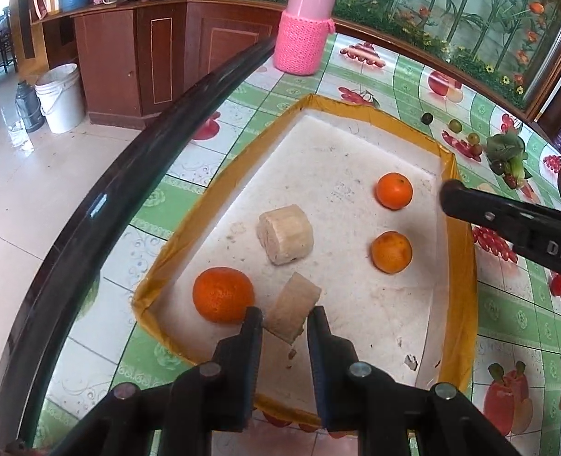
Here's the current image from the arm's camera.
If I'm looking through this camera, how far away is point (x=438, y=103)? Roughly 48 centimetres.
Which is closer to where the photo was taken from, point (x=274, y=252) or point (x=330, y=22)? Point (x=274, y=252) is closest.
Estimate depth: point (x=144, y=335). It's 15 centimetres away.
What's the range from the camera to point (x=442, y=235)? Estimated at 24 centimetres.
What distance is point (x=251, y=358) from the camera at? Its depth is about 8 centimetres.
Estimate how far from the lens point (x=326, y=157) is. Point (x=326, y=157) sits about 28 centimetres away.
